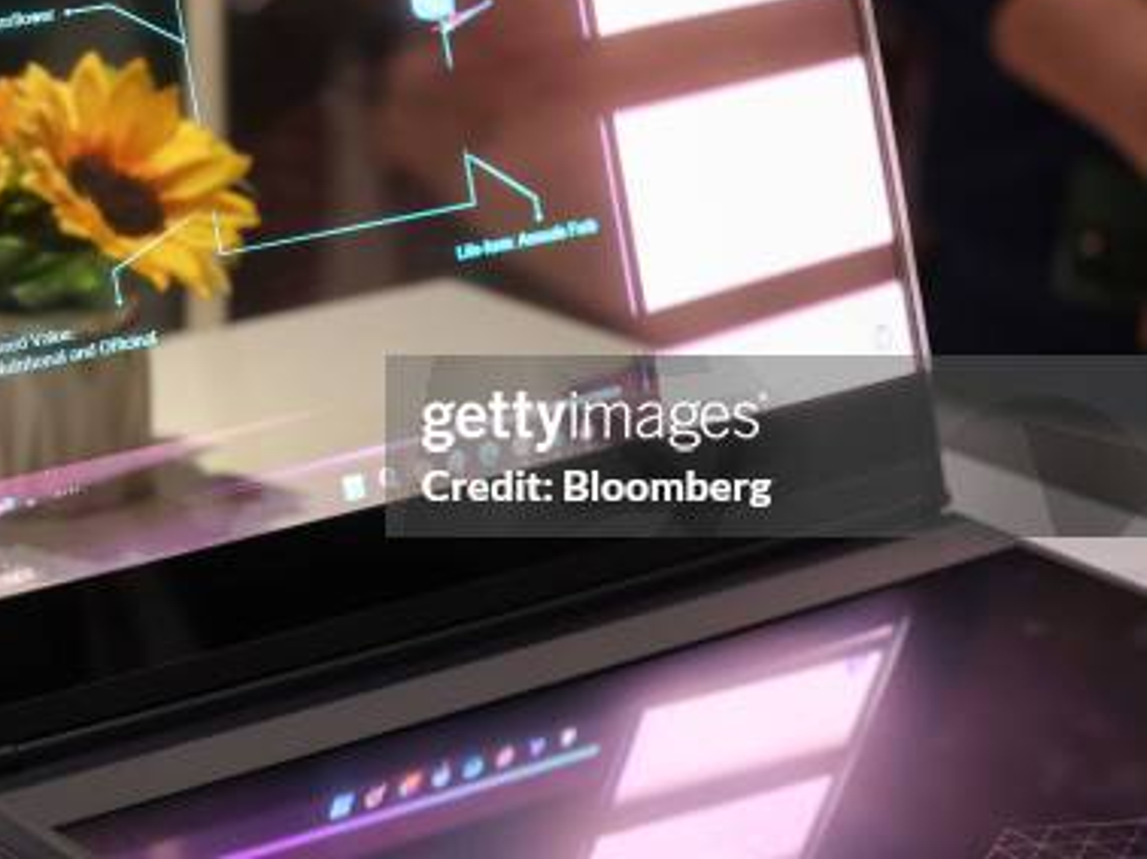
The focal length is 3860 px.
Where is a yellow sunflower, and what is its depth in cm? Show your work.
Location: (135, 171)
Opposite edges: (28, 71), (229, 280)
Span in the image = sqrt((229 - 28)**2 + (280 - 71)**2) = 290 px
Actual span ~ 9.3 cm
Distance from the camera = focal length * actual span / span in the image = 3860 * 9.3 / 290 = 123.8 cm
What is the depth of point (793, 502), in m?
1.293
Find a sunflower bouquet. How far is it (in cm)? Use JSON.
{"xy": [40, 186], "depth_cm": 129.3}
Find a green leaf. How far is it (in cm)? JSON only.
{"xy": [1, 265], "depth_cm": 127.1}
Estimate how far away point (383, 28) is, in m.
1.254
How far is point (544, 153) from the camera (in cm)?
125.0
